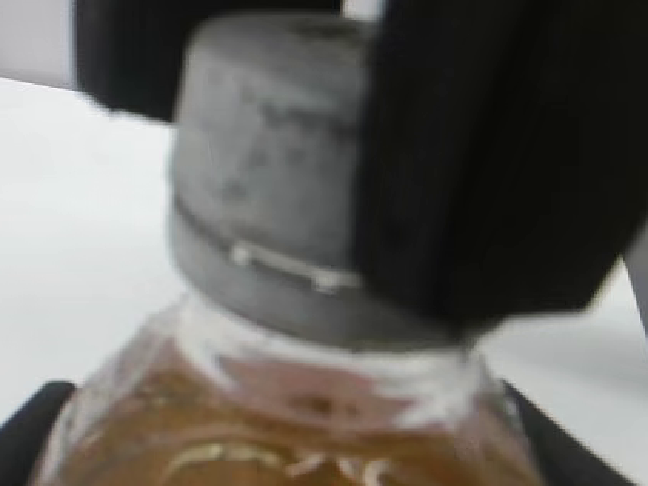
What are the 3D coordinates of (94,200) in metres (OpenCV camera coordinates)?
(-0.130, -0.024, 0.420)

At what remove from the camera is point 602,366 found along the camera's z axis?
355 mm

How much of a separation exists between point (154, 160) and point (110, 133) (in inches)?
2.05

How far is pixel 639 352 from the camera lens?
370 mm

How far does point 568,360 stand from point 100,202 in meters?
0.255

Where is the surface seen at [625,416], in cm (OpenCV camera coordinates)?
(12.2, 7.0, 32.6)

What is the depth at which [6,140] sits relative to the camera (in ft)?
1.554

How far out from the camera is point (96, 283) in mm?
348

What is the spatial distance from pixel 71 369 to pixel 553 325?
225mm

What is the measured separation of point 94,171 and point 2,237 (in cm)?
9.3

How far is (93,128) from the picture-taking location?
20.14 inches

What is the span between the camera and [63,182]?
0.433 metres

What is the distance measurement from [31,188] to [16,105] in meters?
0.139

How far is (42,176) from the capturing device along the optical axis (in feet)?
1.434

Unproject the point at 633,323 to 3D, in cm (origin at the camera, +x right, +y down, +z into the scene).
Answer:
(15.1, 3.9, 39.1)

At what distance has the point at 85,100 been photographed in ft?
1.824

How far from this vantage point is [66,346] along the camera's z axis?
306 millimetres
